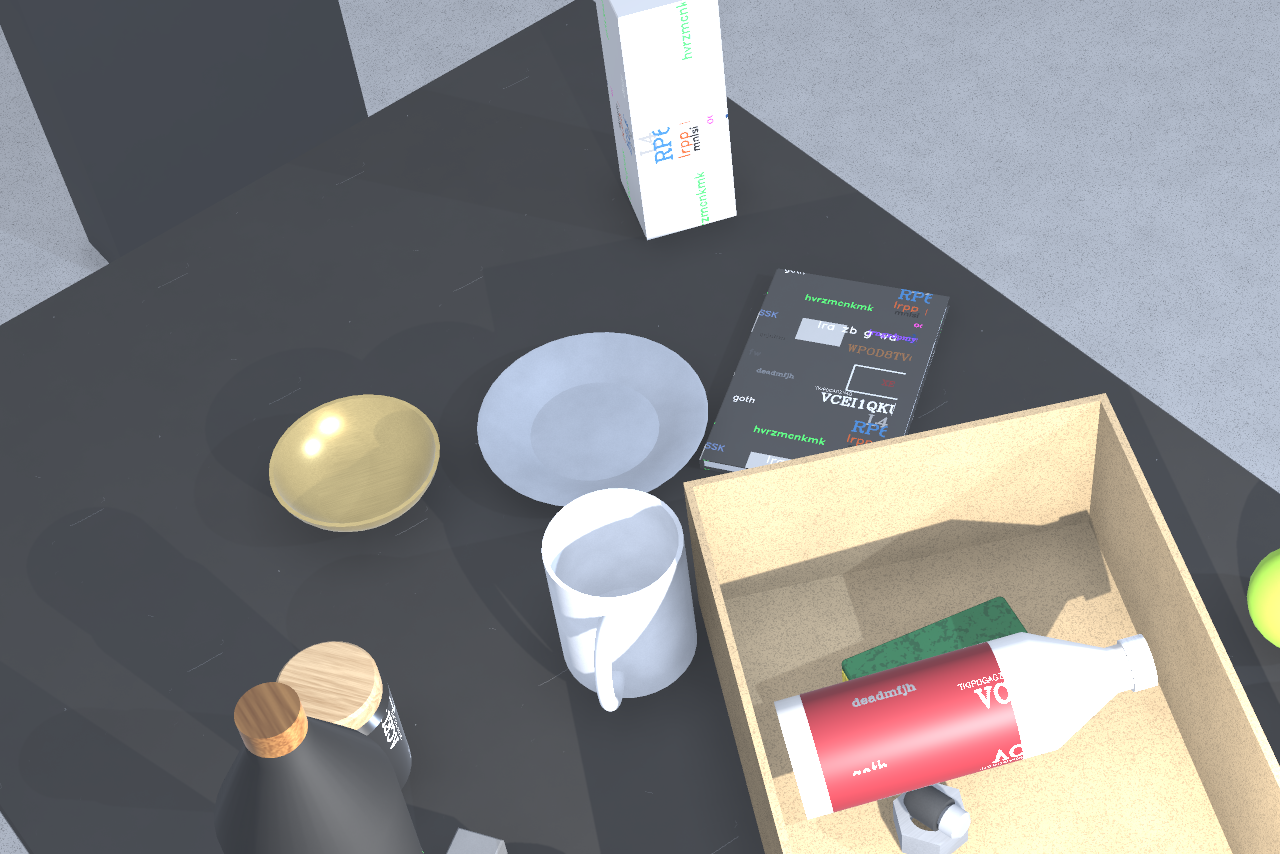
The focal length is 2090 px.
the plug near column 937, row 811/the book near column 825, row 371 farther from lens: The book
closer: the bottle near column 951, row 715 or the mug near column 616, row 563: The bottle
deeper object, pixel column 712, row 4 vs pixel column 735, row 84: Pixel column 735, row 84
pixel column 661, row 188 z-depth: 152 centimetres
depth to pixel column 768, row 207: 157 centimetres
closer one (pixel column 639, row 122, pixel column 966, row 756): Pixel column 966, row 756
